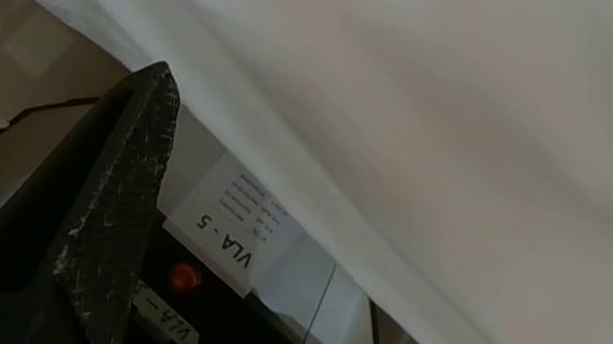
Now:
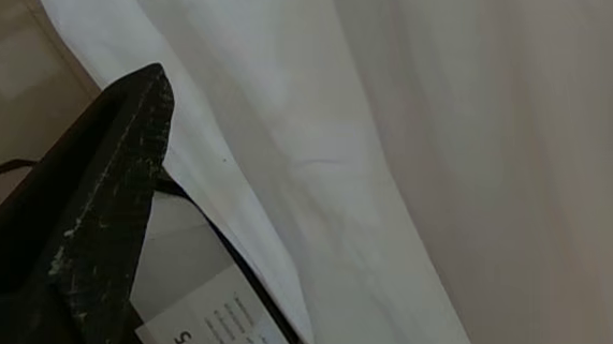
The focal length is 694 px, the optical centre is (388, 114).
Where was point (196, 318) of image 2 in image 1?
[211, 202]
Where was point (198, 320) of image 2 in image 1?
[213, 203]
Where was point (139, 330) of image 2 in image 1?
[164, 226]
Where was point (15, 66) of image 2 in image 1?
[35, 47]
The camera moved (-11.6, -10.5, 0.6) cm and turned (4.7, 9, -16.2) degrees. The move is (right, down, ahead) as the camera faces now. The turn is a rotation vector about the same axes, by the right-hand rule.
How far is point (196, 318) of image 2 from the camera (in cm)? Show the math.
Same point in image 1: (211, 202)
Lens distortion: small
Corrected for the turn = (211, 202) rotated by (-4.7, -9, 16.2) degrees = (60, 194)
Disparity in x = 60 - 196 = -136 px
Pixels from centre = 60 - 388 = -328 px
Depth = (focal length · move right - pixels from centre · move ahead) / disparity = (694 · (-11.6) - (-328) · 0.6) / (-136) = (-8050.4 - (-196.8)) / (-136) = -7853.6 / (-136) = 57.7 cm
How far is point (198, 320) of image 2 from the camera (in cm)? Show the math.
Same point in image 1: (213, 203)
Lens distortion: small
Corrected for the turn = (213, 203) rotated by (-4.7, -9, 16.2) degrees = (62, 195)
Disparity in x = 62 - 198 = -136 px
Pixels from centre = 62 - 388 = -326 px
Depth = (focal length · move right - pixels from centre · move ahead) / disparity = (694 · (-11.6) - (-326) · 0.6) / (-136) = (-8050.4 - (-195.6)) / (-136) = -7854.8 / (-136) = 57.8 cm
